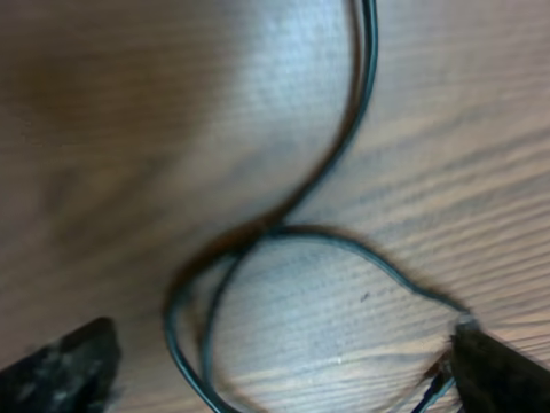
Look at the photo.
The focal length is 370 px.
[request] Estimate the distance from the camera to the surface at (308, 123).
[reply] 15.0 cm.
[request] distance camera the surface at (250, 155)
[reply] 15.2 cm.
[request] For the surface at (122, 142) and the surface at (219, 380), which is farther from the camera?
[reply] The surface at (219, 380).
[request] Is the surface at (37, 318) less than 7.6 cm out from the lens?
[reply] No.
